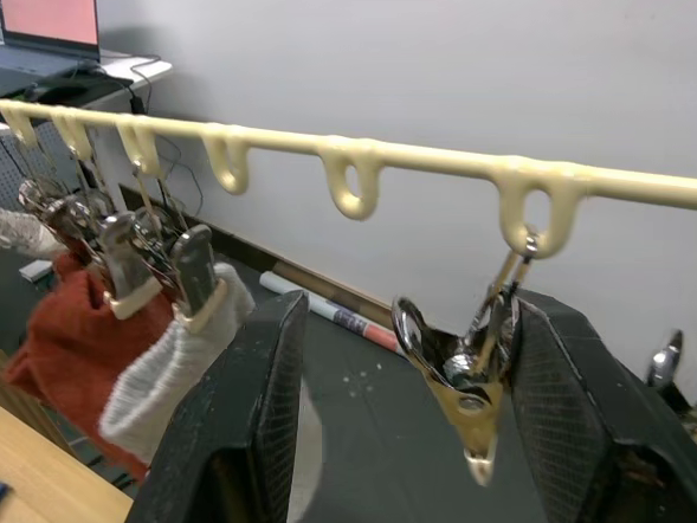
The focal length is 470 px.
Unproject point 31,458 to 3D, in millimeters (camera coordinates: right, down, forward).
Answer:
(-212, 132, 311)

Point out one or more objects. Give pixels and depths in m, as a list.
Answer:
- empty dangling metal clip [460,380]: 0.102 m

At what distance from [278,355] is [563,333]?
0.047m

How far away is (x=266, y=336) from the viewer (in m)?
0.078

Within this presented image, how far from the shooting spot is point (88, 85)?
911mm

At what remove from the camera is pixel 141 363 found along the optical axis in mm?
191

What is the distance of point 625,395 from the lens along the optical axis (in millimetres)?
64

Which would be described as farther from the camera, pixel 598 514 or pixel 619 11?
pixel 619 11

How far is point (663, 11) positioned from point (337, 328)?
0.926 meters

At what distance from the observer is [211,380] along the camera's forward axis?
7.1 cm

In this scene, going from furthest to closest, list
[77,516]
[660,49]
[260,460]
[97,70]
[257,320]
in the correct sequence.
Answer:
[97,70], [660,49], [77,516], [257,320], [260,460]

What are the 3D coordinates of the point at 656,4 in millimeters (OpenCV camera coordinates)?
(409, -342, 582)

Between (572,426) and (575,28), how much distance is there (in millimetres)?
747

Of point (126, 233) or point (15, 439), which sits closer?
point (126, 233)

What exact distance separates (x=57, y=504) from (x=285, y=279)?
107.8cm

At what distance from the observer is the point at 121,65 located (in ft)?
3.320

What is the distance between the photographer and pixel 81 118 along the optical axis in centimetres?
17.7

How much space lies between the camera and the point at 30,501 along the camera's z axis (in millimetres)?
291
